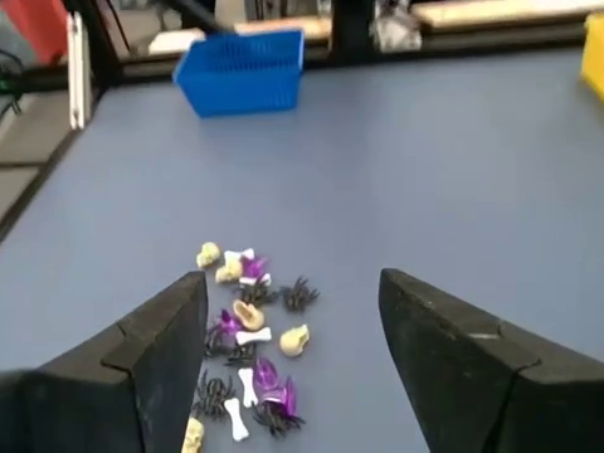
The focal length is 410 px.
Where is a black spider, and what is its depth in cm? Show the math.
Position in the image: (272, 417)
Edge pixels: (256, 406), (291, 430)
Size in the image = √((291 - 256)² + (430 - 406)²) = 42 px
Physical size ≈ 2.6 cm
Depth = focal length · physical size / size in the image = 410 · 2.6 / 42 = 25.4 cm
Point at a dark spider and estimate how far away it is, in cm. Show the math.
Position in the image: (300, 295)
Edge pixels: (284, 307), (308, 286)
Size in the image = √((308 - 284)² + (307 - 286)²) = 32 px
Physical size ≈ 2.4 cm
Depth = focal length · physical size / size in the image = 410 · 2.4 / 32 = 30.8 cm
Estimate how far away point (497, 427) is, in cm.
6.2
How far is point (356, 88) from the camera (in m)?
0.51
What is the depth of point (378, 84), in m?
0.51
